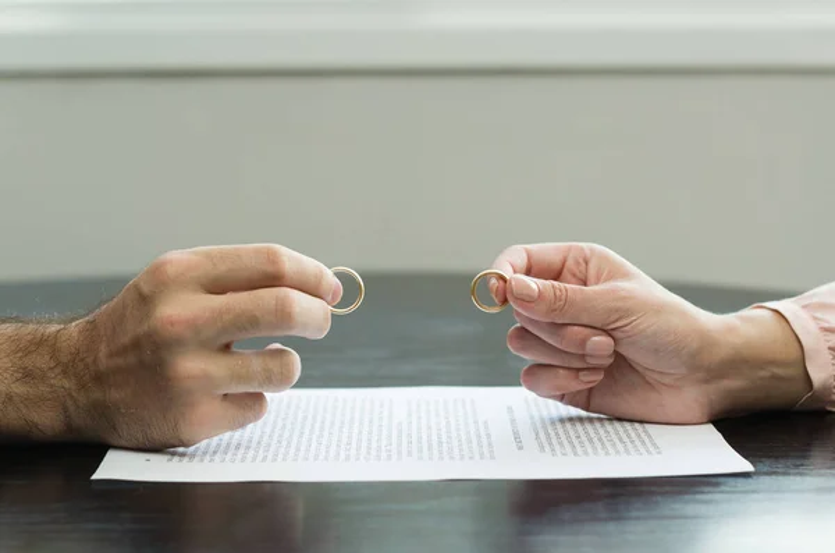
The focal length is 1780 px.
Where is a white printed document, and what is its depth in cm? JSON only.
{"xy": [433, 443], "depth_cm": 81.2}
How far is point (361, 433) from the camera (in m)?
0.830
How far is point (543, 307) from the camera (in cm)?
82.8
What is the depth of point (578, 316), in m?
0.834
